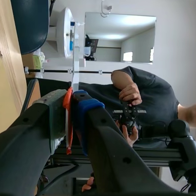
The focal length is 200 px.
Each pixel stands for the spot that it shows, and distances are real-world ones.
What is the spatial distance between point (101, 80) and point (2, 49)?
2.28m

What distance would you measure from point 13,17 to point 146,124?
81.4 centimetres

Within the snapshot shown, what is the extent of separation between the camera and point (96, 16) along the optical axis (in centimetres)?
257.5

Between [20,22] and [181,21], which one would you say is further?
[181,21]

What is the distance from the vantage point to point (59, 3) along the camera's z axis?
2.49 meters

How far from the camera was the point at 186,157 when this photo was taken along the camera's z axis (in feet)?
2.89

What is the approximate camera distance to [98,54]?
2.89m

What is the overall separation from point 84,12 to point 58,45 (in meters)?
0.62

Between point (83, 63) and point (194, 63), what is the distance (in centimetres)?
156.1

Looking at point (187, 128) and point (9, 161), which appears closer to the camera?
point (9, 161)

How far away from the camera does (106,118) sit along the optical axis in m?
0.09

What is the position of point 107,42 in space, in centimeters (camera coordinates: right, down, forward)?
(13.8, -80.3, 287.1)

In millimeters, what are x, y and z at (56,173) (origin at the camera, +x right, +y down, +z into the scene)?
(-195, 353, 926)

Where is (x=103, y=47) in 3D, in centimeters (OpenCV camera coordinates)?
(8.0, -73.3, 288.6)

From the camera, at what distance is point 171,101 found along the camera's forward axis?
111.6 centimetres

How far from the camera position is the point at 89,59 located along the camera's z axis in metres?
2.79

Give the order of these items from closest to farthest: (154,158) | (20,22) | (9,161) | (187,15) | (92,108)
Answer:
(9,161) → (92,108) → (20,22) → (154,158) → (187,15)

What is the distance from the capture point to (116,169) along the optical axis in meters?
0.06

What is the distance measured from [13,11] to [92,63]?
2286 millimetres

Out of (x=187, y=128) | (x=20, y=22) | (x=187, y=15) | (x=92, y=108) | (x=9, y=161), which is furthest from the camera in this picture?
(x=187, y=15)

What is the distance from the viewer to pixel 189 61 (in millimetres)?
2727

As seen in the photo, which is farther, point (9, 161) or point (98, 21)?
point (98, 21)

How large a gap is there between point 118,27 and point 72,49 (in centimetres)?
74.8
